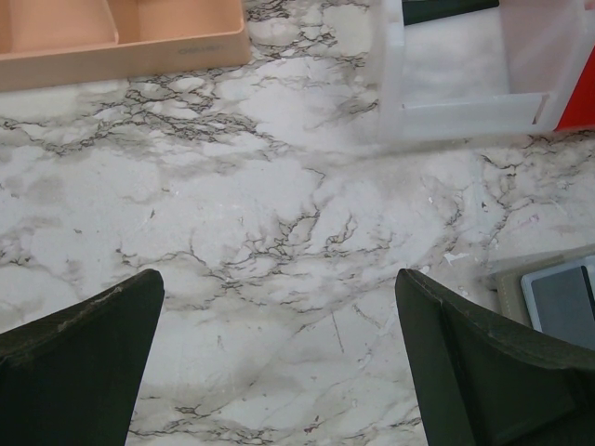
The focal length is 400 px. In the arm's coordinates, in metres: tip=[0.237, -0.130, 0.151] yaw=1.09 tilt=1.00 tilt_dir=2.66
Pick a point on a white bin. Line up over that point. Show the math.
White bin: pixel (475, 73)
Where the gripper would land: (288, 278)
Error right in the picture ~ 0.140 m
Error up in the picture ~ 0.152 m
Picture right, in the arm's axes = (cos(yaw), sin(yaw)) = (cos(1.09), sin(1.09)) = (0.462, 0.887)
Picture up, in the arm's axes = (-sin(yaw), cos(yaw)) = (-0.887, 0.462)
Move = error right * picture right + error up * picture up = 0.140 * (0.462, 0.887) + 0.152 * (-0.887, 0.462) = (-0.070, 0.194) m
Target = tip + move = (0.237, -0.130) + (-0.070, 0.194) = (0.167, 0.064) m
Distance to move = sqrt((-0.070)**2 + 0.194**2) = 0.206 m
Lined up before moving (within 0.02 m)? 0.206 >= 0.02, so no
